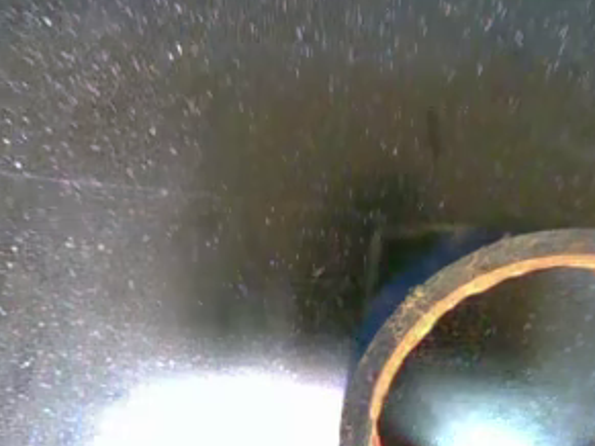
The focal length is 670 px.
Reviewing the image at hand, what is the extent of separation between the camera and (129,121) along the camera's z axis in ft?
0.65

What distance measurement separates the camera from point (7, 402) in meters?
0.20

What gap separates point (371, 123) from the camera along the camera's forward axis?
0.19 meters

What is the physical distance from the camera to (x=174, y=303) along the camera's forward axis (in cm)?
19.3

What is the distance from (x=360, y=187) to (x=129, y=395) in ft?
0.29

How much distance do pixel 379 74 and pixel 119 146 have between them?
7.9cm

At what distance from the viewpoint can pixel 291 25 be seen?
19.4 cm

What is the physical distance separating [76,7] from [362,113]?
0.09m

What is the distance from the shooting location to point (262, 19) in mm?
195

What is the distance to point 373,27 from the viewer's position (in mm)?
191

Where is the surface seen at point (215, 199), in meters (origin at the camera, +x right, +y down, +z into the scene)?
(-0.024, -0.007, 0.194)

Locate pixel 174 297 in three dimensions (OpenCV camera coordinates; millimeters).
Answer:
(-35, 22, 193)

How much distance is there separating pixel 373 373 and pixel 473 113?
0.285ft

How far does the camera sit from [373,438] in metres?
0.13

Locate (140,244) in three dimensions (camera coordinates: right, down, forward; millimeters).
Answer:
(-46, 6, 195)

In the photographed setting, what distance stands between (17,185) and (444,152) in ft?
0.42

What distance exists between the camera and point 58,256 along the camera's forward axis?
199 millimetres

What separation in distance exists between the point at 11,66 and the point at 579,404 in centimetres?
18.8
